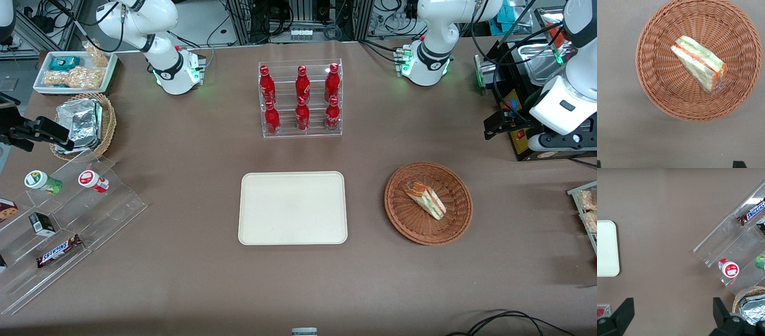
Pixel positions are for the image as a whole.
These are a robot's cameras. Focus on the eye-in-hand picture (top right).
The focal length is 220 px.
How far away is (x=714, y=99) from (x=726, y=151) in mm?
161

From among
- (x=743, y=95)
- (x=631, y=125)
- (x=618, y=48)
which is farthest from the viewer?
(x=631, y=125)

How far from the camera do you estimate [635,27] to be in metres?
0.558

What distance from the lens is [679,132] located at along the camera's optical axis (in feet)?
1.993

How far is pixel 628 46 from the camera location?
1.859 feet

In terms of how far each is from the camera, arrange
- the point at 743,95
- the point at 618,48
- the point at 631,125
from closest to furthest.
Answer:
the point at 743,95 < the point at 618,48 < the point at 631,125

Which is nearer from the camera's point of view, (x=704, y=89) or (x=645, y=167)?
(x=704, y=89)

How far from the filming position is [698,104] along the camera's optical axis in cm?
57.1

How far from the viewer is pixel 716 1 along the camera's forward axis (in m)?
0.492

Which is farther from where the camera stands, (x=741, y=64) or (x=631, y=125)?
(x=631, y=125)

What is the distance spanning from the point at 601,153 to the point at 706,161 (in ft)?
0.973

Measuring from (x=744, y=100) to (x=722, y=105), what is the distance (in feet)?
0.186

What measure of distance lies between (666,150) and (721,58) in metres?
0.296

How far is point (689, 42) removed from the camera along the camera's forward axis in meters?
0.513

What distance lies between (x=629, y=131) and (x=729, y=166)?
300mm

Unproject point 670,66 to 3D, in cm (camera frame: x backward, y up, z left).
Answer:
(-55.6, 4.4, 2.7)

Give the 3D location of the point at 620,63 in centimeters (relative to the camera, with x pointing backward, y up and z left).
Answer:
(-57.5, 5.3, 15.4)

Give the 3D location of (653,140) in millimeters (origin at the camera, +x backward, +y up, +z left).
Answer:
(-614, -156, 78)

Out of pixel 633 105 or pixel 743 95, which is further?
pixel 633 105

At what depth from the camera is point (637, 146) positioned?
0.618 metres

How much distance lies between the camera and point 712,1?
1.615 ft

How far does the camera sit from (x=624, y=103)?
59.5cm
